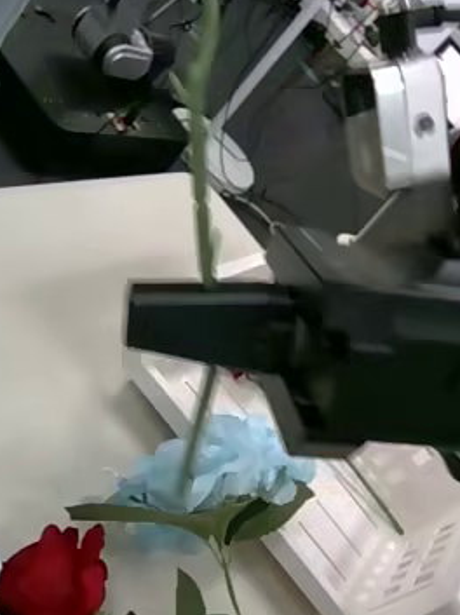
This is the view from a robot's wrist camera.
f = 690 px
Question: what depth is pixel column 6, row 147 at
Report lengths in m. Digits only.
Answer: 2.11

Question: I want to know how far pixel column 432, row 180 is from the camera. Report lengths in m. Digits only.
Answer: 0.24

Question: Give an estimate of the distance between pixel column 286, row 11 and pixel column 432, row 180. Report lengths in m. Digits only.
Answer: 3.65

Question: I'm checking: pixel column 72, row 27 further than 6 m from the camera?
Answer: no

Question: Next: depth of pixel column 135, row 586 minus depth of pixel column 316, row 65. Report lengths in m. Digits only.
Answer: -3.28

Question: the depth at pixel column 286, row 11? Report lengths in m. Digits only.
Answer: 3.59

